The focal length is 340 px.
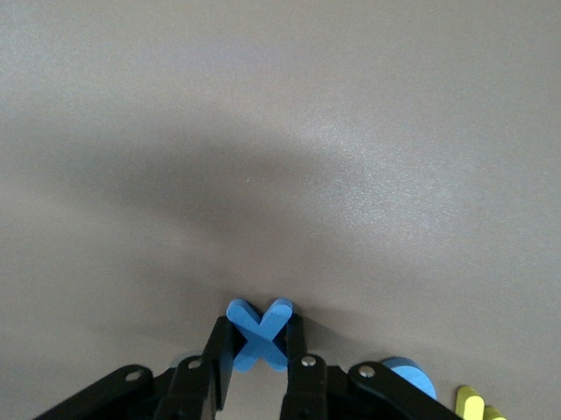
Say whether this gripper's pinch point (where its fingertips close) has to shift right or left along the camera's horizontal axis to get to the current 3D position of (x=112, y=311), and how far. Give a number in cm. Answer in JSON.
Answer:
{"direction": "left", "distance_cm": 6.7}

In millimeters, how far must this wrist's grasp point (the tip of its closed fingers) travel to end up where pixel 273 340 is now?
17

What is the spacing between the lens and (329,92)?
0.145 m

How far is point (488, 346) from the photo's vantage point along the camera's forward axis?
0.155 metres

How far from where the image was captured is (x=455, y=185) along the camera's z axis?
0.148 m

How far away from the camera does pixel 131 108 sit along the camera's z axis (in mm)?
146

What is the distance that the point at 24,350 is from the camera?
0.514ft

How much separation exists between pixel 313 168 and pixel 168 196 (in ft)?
0.212

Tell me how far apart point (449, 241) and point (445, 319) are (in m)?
0.036

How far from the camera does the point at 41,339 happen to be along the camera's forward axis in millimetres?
156

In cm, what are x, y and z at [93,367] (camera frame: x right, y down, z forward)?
(-8.8, 7.3, 15.7)

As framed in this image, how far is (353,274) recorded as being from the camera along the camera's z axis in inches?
5.99

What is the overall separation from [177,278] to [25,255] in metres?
0.070

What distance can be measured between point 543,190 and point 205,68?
157mm

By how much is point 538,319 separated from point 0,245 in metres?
0.247

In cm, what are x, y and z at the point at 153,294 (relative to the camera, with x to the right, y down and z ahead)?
(-5.8, 3.8, 15.4)

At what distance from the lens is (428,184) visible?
148 mm

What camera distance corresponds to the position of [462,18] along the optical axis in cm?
14.2

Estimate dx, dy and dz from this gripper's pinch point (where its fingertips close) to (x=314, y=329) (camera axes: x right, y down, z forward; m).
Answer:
(0.025, -0.006, -0.009)

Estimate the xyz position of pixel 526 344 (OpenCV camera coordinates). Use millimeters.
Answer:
(113, 62, 155)

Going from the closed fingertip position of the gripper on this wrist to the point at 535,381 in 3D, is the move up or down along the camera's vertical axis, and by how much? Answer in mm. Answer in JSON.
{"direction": "down", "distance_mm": 19}

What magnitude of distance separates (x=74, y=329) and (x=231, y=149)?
11.1 cm
